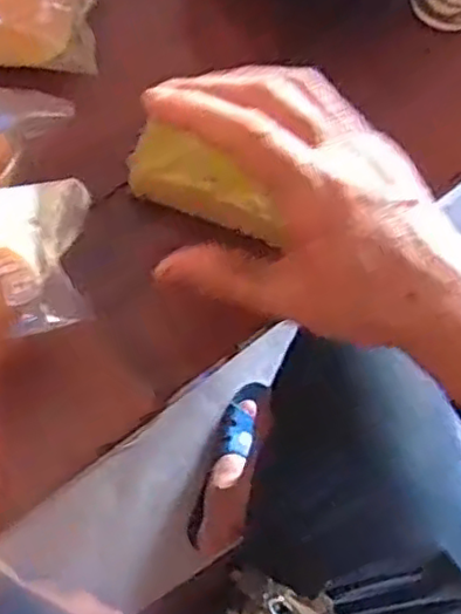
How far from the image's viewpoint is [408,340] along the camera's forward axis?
349 millimetres

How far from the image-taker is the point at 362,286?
1.085ft

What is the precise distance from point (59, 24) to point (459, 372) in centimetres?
31.2

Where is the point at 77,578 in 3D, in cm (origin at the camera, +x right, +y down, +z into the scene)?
(-21.4, 37.7, 99.2)

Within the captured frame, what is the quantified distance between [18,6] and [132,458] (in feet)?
2.401

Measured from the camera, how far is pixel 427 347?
1.146 ft

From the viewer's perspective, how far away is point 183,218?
18.69 inches

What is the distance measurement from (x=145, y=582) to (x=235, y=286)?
2.535 feet

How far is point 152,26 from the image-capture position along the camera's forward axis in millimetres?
574

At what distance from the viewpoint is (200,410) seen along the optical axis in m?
1.072

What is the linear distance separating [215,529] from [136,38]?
0.620 m

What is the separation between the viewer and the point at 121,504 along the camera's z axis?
41.02 inches

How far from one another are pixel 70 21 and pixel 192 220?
0.478ft

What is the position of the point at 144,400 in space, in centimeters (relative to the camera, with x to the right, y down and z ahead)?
(-5.8, 6.2, 48.0)

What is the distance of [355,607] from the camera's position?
0.572 m

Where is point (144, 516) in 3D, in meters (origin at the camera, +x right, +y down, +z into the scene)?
(-0.126, 0.301, 1.041)

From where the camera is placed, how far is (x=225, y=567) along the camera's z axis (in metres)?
0.642
